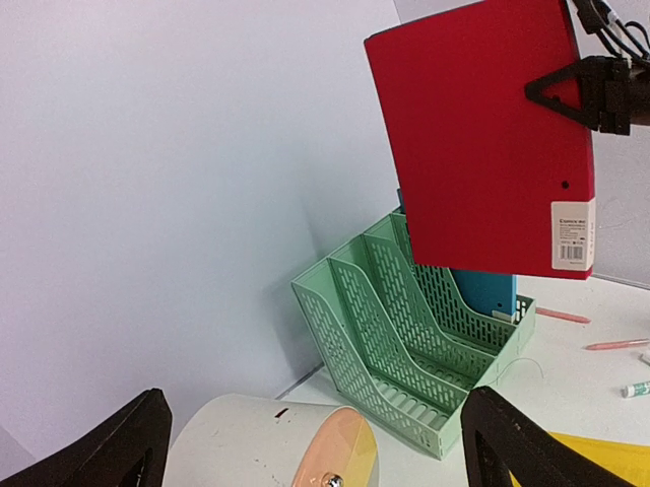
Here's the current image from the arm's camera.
The forward distance from the fingertips along the gripper's axis to the red folder at pixel x=495, y=167 is 0.27 m.
The in-plane displacement between the gripper axis and the red folder at pixel x=495, y=167 amounts to 0.19 m right and 0.01 m up.
